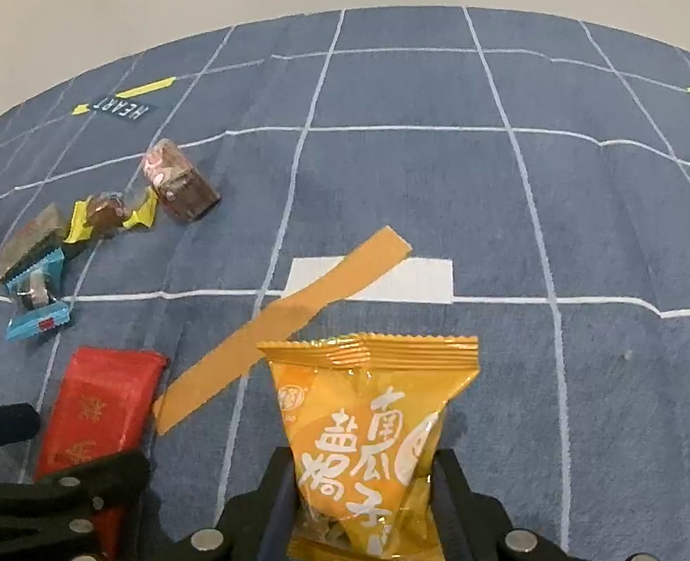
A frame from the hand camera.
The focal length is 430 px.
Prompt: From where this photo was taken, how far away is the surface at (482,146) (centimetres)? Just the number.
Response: 23.0

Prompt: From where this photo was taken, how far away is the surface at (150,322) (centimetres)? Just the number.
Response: 19.0

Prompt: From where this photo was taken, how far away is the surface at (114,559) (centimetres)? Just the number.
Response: 12.4

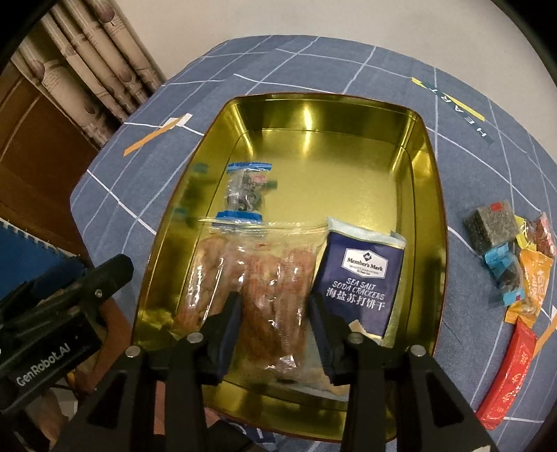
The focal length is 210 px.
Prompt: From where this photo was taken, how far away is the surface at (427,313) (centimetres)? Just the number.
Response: 9.6

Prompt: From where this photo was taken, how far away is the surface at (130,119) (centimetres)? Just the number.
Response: 31.3

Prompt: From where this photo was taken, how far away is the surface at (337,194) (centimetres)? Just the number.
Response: 16.6

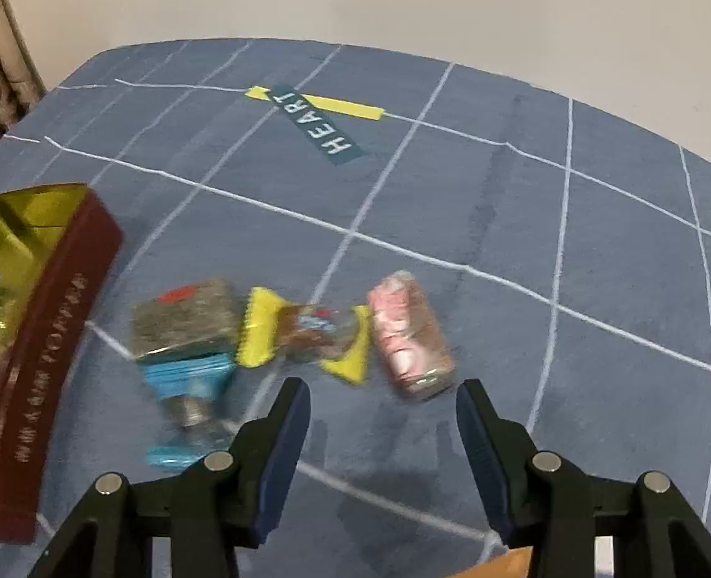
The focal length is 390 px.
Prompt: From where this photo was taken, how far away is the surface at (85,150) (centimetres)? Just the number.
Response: 31.5

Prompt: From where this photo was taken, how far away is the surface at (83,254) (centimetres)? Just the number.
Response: 19.8

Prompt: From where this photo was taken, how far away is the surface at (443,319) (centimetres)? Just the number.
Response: 19.2

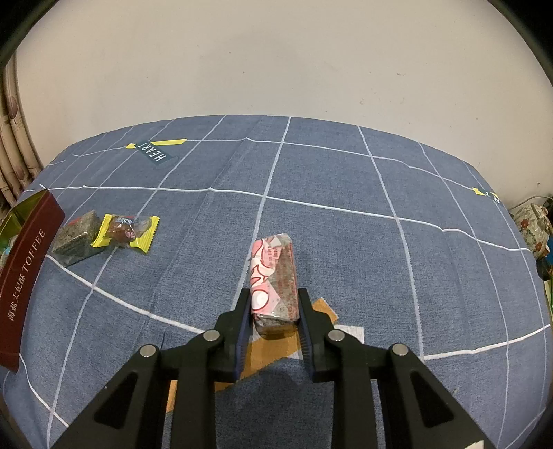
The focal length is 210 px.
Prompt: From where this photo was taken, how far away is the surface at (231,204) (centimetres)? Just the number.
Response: 18.5

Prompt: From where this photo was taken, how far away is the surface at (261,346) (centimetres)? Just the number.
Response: 10.9

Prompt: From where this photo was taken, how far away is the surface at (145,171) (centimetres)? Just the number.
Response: 23.5

